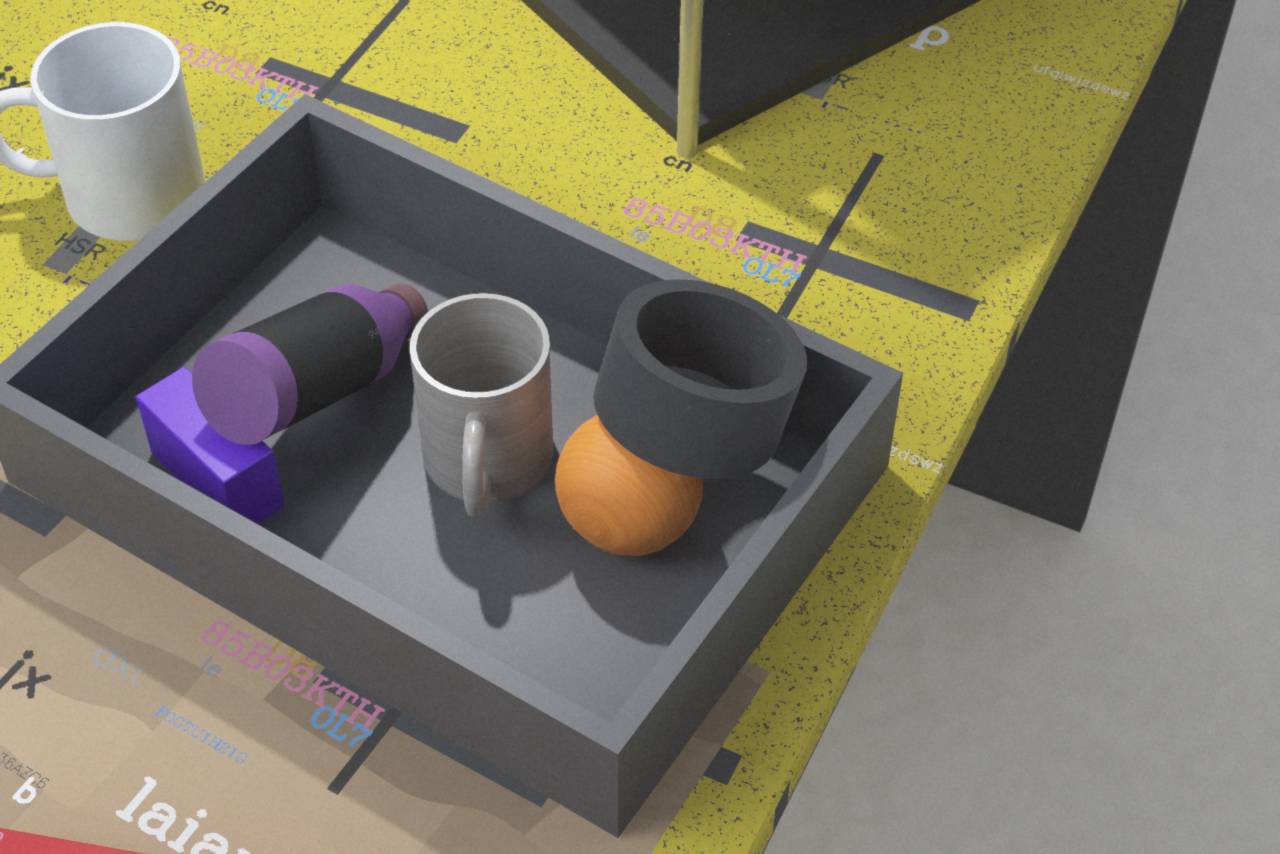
<question>How far is the mug at <483, 423> from where the picture was taken in centimetres?</question>
<answer>100.0 cm</answer>
<question>How big is the depth gap between the spot at pixel <902, 595> and the spot at pixel <525, 351> in centimetres?</question>
<answer>100.6 cm</answer>
<question>Checking: how far is the block at <208, 451> from my camera right now in centimetres?</question>
<answer>102.0 cm</answer>
<question>Say the depth of the spot at pixel <1139, 283>. Give it in centimetres.</question>
<answer>183.4 cm</answer>
<question>Between the spot at pixel <452, 721> and the spot at pixel <434, 166>, which is at greater depth?</question>
<answer>the spot at pixel <434, 166></answer>
<question>Using depth, how far is the block at <208, 451> from the spot at pixel <473, 63> in centimetres?</question>
<answer>37.3 cm</answer>
<question>What's the depth of the spot at pixel <473, 63> in this frame in centimetres?</question>
<answer>128.4 cm</answer>
<question>Estimate depth: the spot at pixel <44, 214>. Give it in centimetres.</question>
<answer>119.6 cm</answer>
